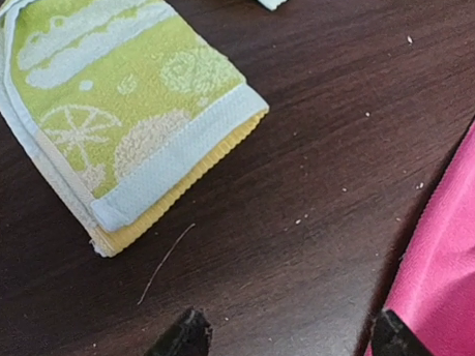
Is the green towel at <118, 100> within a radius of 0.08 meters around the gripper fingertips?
No.
